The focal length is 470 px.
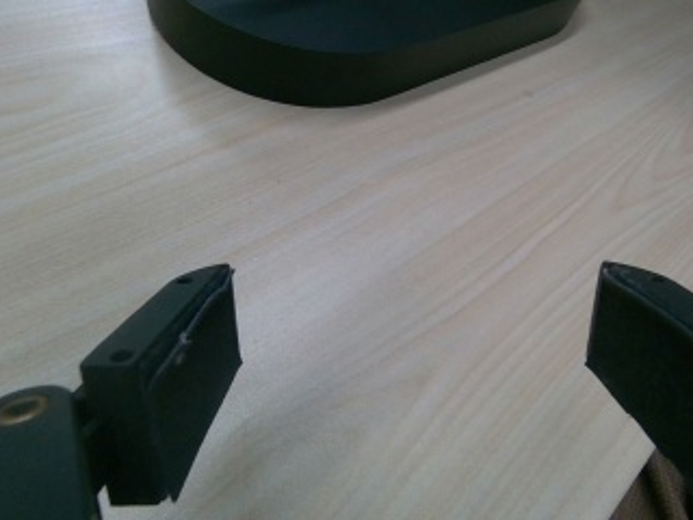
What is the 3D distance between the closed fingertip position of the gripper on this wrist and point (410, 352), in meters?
0.055

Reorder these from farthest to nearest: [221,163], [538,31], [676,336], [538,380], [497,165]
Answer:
[538,31]
[497,165]
[221,163]
[538,380]
[676,336]

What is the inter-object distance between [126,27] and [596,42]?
0.940ft

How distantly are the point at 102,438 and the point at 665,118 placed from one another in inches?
12.90

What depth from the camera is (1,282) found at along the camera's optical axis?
146 mm

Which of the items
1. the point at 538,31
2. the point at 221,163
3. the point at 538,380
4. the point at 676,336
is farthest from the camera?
the point at 538,31

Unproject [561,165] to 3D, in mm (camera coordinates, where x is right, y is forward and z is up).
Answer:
(108, 229, 47)

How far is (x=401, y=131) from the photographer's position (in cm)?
21.9

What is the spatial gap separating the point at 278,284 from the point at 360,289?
0.029m

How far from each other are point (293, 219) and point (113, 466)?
0.123 meters

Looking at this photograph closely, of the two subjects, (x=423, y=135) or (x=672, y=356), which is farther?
(x=423, y=135)

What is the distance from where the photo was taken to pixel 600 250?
20.4 cm

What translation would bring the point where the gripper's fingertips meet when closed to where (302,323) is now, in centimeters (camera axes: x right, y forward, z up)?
(-3.0, 4.6, -1.5)

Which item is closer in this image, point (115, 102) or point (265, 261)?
point (265, 261)

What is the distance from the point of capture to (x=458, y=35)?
8.87 inches

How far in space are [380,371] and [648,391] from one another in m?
0.088

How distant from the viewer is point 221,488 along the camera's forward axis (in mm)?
128

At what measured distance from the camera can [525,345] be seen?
0.171 m

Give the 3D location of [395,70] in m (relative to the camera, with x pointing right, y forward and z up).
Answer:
(0.023, 0.215, 0.087)

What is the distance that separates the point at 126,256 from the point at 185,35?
0.105 meters

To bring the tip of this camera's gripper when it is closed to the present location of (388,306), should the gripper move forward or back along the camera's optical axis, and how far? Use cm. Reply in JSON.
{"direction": "forward", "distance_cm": 5.6}

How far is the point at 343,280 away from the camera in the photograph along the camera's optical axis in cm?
17.0

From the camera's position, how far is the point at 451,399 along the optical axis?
154 mm

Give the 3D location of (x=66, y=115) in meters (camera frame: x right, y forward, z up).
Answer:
(-0.108, 0.185, 0.056)

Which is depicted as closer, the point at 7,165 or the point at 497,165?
the point at 7,165

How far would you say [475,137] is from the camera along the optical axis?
0.227m

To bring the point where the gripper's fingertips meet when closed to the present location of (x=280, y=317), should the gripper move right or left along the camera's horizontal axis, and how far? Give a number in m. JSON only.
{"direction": "left", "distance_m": 0.037}
